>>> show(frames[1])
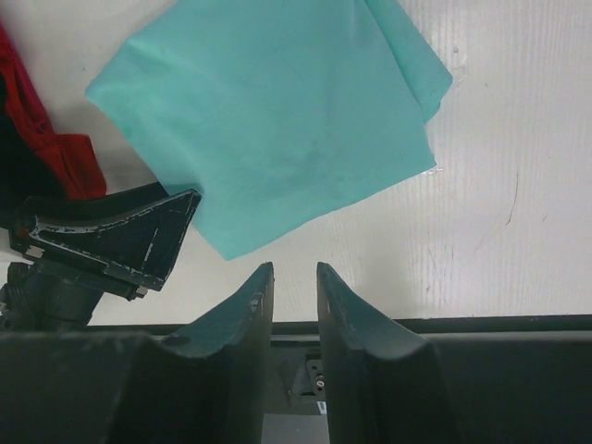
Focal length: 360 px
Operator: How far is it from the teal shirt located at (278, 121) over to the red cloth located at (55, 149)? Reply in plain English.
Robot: Roughly 8.3 inches.
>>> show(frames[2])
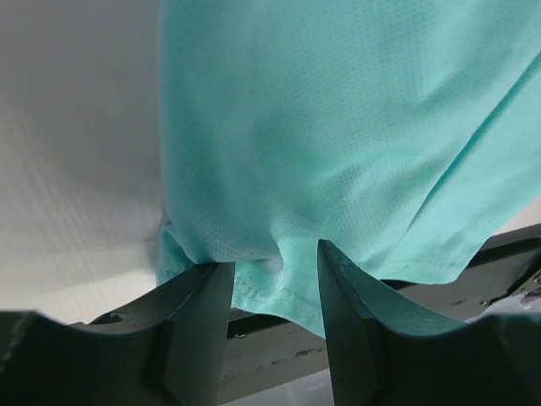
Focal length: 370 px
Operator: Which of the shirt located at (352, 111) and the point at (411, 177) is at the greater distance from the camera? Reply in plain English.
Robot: I'd go with the point at (411, 177).
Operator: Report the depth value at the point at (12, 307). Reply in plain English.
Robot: 5.7 inches or so.
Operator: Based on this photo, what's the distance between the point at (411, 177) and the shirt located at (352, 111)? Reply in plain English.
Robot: Roughly 2.2 inches.
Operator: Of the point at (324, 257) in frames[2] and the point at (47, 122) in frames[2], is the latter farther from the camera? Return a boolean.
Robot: False
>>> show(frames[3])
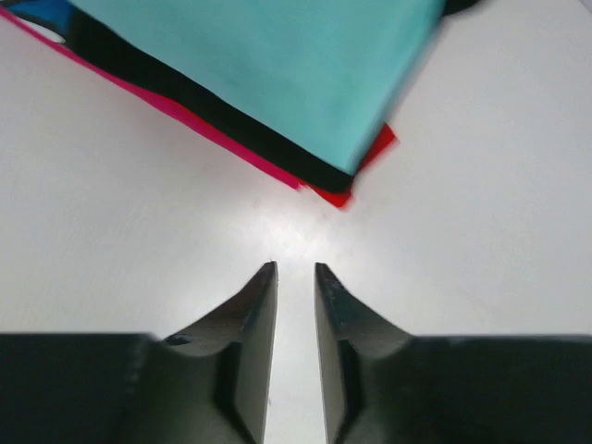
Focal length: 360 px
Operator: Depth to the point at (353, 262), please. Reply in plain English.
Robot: I'd say 11.9 inches.
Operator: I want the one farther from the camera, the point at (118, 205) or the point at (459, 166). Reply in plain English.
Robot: Looks like the point at (459, 166).
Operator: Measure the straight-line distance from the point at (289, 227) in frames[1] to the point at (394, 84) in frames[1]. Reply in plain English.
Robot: 5.7 inches or so.
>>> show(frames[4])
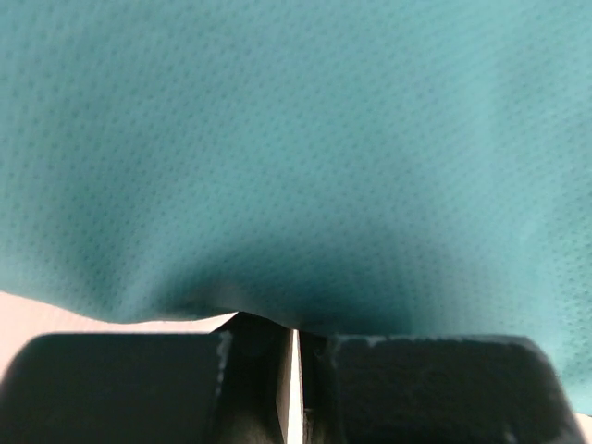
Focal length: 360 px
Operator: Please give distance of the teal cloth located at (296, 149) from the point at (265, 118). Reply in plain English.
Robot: About 0.4 inches, straight-line.
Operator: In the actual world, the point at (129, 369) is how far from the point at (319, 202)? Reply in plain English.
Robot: It's about 2.0 inches.
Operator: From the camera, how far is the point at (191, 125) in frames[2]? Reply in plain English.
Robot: 4.3 inches from the camera.
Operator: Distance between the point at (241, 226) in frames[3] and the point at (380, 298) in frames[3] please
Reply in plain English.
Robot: Roughly 5.4 inches.
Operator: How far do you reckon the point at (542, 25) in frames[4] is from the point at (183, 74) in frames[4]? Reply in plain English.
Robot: The distance is about 3.0 inches.
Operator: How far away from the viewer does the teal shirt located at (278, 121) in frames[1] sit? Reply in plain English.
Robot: That's 11.2 inches.
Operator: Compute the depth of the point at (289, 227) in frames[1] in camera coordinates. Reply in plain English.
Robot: About 12.8 inches.
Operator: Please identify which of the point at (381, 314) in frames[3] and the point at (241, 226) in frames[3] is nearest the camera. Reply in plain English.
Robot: That's the point at (241, 226) in frames[3].
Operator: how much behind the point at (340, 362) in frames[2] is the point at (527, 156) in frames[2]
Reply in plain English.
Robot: Approximately 3.8 inches.
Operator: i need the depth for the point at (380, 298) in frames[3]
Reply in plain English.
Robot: 12.5 inches or so.
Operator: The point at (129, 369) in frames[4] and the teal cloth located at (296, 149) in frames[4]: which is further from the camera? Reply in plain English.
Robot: The more distant is the teal cloth located at (296, 149) in frames[4].
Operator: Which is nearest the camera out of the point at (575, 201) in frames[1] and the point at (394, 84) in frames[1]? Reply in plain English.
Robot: Pretty sure it's the point at (394, 84) in frames[1].
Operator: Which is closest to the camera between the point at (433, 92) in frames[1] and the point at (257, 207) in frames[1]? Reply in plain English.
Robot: The point at (433, 92) in frames[1] is closer.
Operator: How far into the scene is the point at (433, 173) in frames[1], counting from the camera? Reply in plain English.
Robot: I'd estimate 11.9 inches.
